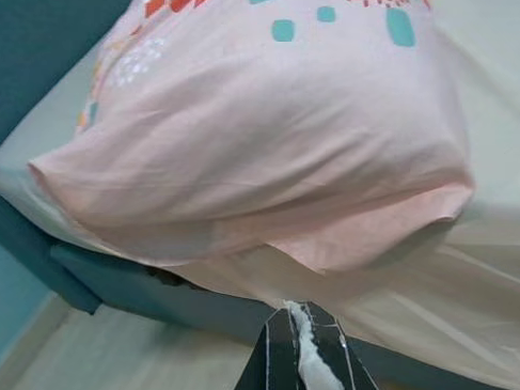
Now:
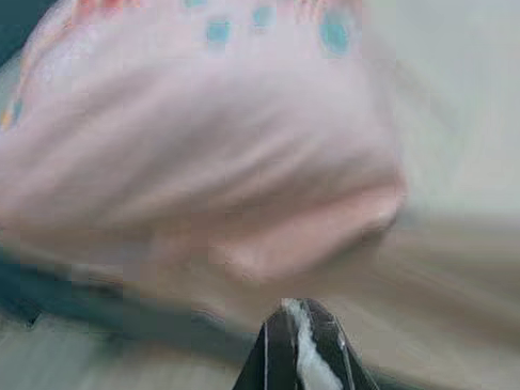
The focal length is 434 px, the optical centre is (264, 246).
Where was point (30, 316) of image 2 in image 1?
[93, 304]
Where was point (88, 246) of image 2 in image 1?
[156, 239]
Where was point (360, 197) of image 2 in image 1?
[424, 192]
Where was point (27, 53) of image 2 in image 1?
[101, 58]
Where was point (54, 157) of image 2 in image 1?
[129, 156]
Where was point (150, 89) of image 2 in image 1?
[219, 89]
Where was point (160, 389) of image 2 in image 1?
[215, 377]
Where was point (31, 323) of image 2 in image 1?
[93, 310]
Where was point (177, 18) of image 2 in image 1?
[244, 19]
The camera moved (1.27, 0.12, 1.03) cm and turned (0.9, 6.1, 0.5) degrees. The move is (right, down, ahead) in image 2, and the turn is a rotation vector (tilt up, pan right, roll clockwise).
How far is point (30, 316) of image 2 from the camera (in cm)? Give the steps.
Match in image 1: (93, 304)
Lens distortion: small
Without the rotation = (93, 304) rotated by (-0.9, -6.1, -0.5) degrees = (37, 316)
Disparity in x = 37 - 30 = 7 px, too small to triangulate
Depth: about 93.7 cm
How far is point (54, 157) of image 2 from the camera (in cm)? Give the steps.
Match in image 1: (129, 156)
Lens distortion: small
Without the rotation = (129, 156) rotated by (-0.9, -6.1, -0.5) degrees = (76, 161)
Disparity in x = 76 - 54 = 22 px
Pixels from centre = 76 - 264 = -188 px
Depth = (focal length * move right - pixels from centre * move ahead) / disparity = (434 * 1.27 - (-188) * 1.03) / 22 = (551.18 - (-193.64)) / 22 = 744.82 / 22 = 33.9 cm
